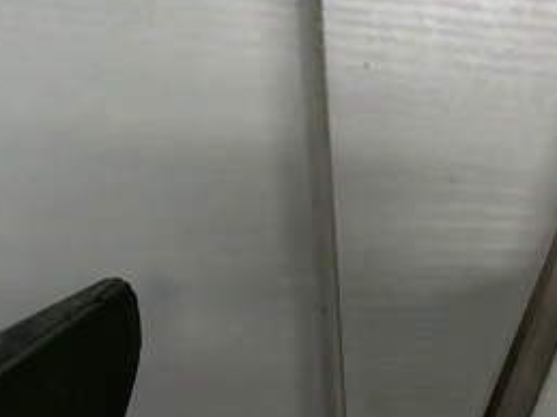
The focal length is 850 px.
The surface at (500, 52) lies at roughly 17 cm from the camera.
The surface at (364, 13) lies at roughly 17 cm from the camera.
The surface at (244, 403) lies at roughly 19 cm from the camera.
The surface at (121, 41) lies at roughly 18 cm from the camera.
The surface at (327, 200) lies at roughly 18 cm from the camera.
